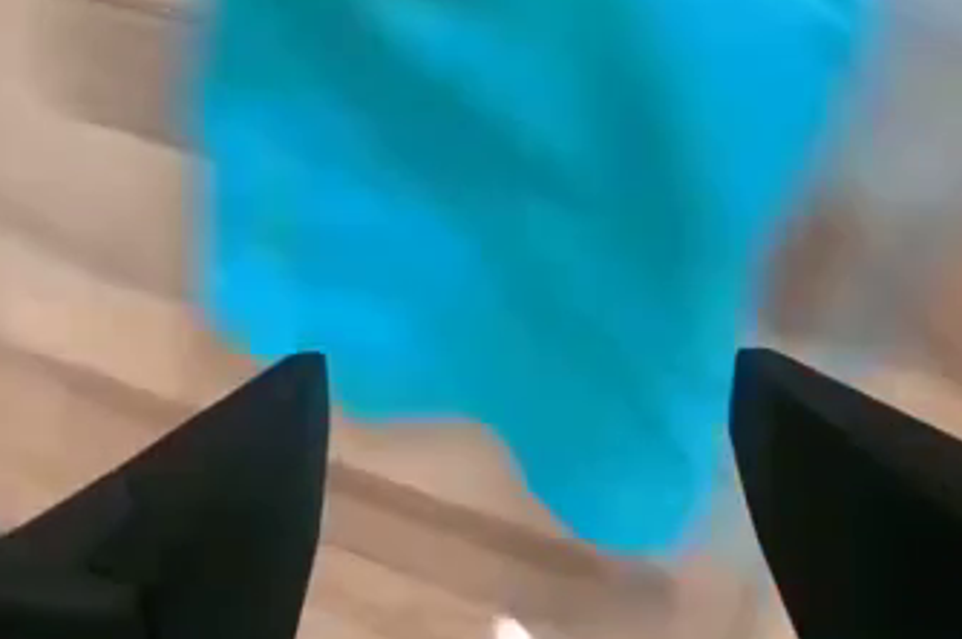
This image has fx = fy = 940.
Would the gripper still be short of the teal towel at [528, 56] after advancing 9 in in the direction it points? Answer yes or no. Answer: No
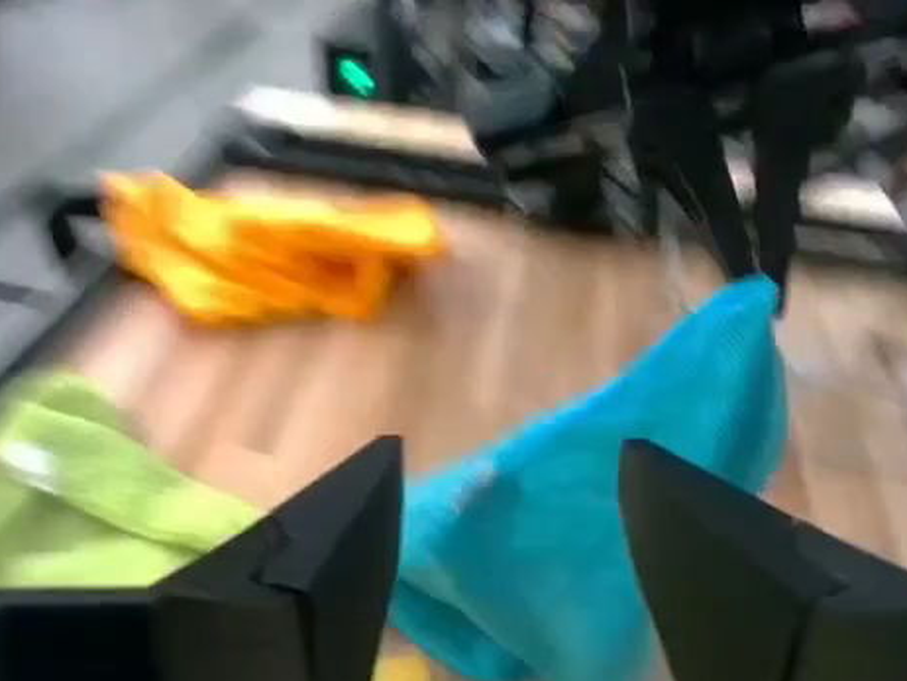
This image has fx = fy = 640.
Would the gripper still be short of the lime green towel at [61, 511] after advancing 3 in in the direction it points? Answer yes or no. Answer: Yes
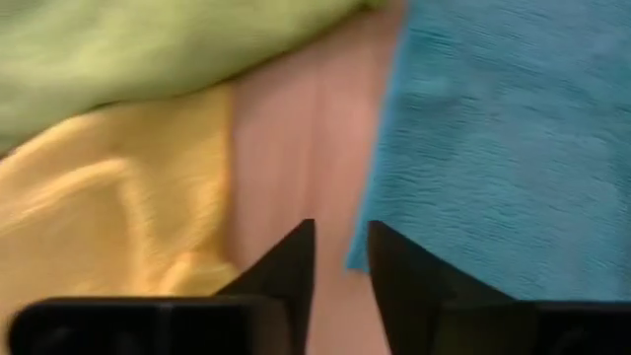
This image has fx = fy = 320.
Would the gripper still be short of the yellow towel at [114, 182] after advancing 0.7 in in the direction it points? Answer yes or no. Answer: Yes
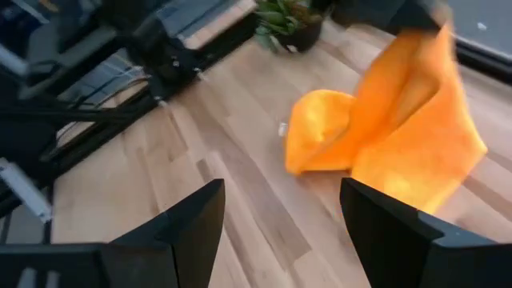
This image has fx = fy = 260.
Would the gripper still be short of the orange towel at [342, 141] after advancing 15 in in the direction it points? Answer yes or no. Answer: No
